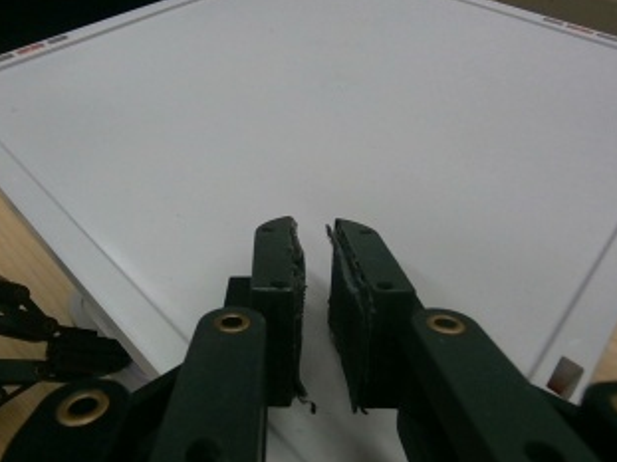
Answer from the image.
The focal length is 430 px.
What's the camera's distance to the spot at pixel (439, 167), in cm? 14.7 cm
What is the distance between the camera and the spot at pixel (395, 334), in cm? 7.0 cm
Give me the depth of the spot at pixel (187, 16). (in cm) 22.0 cm
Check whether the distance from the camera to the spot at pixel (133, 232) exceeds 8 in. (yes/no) No
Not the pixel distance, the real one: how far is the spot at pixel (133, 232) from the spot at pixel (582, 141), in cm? 15.6 cm
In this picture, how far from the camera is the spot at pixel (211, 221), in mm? 125 mm
